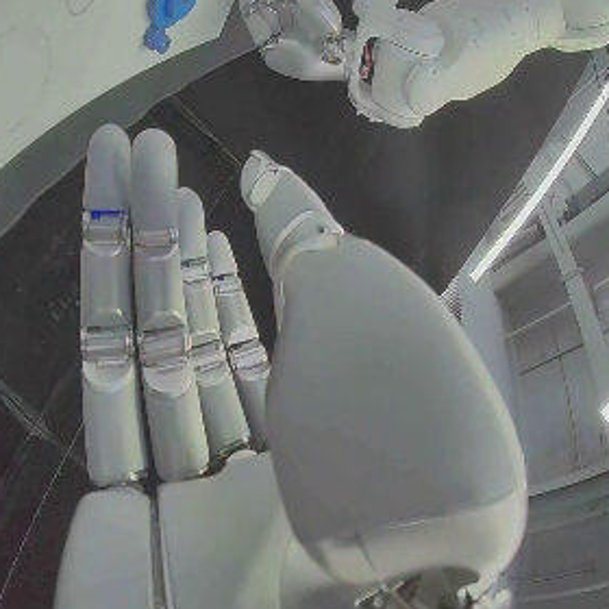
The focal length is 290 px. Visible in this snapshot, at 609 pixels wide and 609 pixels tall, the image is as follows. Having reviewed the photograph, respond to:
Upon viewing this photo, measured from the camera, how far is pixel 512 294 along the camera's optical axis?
8.608ft

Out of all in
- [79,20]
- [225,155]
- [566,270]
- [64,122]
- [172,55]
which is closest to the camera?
[79,20]

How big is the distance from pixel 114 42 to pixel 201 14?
0.140m

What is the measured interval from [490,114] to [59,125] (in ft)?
4.455

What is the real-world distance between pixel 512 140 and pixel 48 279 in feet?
5.552

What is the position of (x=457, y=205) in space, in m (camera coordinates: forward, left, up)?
(1.156, -0.675, 0.340)

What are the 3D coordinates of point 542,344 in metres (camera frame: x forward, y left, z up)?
(2.191, -2.195, -0.345)

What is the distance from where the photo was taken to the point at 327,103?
3.050ft

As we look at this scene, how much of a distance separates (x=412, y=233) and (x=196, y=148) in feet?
2.968

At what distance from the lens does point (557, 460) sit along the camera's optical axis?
70.87 inches

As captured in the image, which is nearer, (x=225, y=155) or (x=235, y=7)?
(x=235, y=7)

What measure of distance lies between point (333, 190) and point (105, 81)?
961mm

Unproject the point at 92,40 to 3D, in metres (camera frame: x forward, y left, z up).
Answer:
(0.148, 0.160, 0.153)

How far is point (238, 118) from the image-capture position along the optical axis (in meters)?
0.862

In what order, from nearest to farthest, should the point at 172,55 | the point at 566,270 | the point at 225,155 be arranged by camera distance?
the point at 172,55
the point at 225,155
the point at 566,270

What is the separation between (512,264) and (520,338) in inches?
28.61

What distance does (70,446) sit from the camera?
52.7 cm

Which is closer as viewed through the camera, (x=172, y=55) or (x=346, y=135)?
(x=172, y=55)

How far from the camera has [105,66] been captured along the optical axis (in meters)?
0.183

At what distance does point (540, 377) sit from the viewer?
83.94 inches

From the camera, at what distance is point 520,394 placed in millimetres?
2210

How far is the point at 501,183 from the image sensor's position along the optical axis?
111.5 cm

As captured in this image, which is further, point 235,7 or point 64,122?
point 235,7
